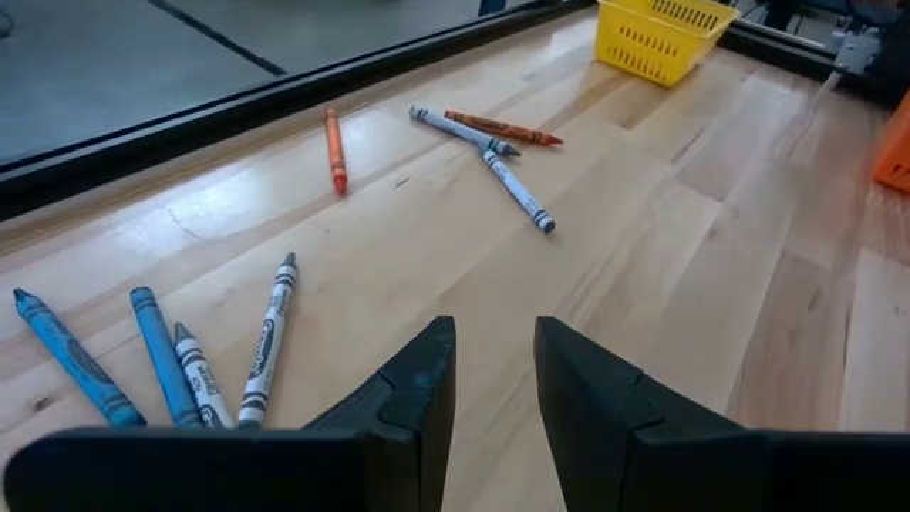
If the image is cropped to the columns between its right edge and the red-orange crayon near column 506, row 130's center, is the orange crayon near column 333, row 132's center inside the crop? no
If someone behind the camera can't find the blue crayon near column 185, row 414, should I say check to the left or right of the orange crayon near column 333, row 132? left
If the yellow tray near column 659, row 34 were pushed a little toward the right edge of the frame, would it get farther from the centre? yes
Between the red-orange crayon near column 506, row 130 and the blue crayon near column 185, row 414, which has the smaller pixel column number, counting from the image's left edge: the red-orange crayon near column 506, row 130 or the blue crayon near column 185, row 414? the blue crayon
To bring the camera into contact with one of the orange crayon near column 333, row 132 or the blue crayon near column 185, row 414, which needs less travel? the blue crayon
